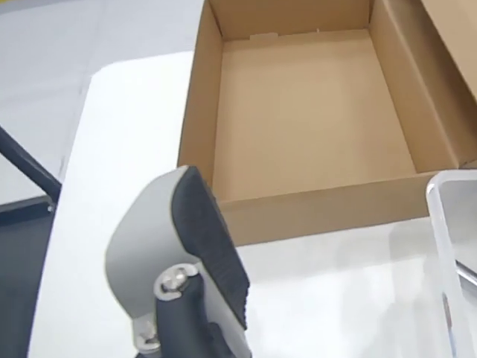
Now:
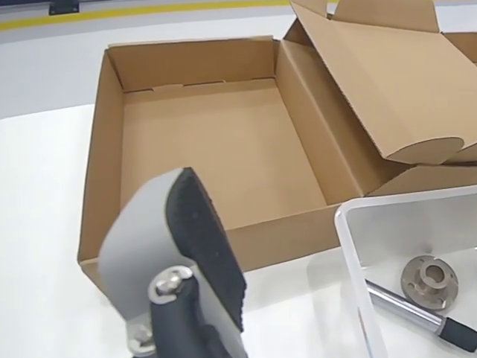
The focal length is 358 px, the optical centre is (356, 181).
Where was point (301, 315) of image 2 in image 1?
[378, 287]
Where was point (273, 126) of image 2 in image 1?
[364, 82]
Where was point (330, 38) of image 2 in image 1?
out of view
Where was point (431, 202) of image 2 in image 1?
out of view
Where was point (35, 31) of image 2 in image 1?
out of view
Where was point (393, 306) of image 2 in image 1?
out of view
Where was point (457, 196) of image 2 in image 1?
out of view
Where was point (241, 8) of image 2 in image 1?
out of view
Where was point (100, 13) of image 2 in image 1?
out of view
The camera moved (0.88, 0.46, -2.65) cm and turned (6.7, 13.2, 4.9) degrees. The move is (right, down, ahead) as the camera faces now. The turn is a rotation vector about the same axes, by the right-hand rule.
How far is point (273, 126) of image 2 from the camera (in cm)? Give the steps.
In image 1: (364, 82)
Lens distortion: small
Corrected for the turn = (364, 82) rotated by (-6.7, -13.2, -4.9) degrees = (274, 127)
Shift in x = 274 - 273 = 1 px, too small to triangulate
Depth ≈ 48.9 cm
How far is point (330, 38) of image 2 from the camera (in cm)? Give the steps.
In image 1: out of view, so can't triangulate
Depth ≈ 45.3 cm
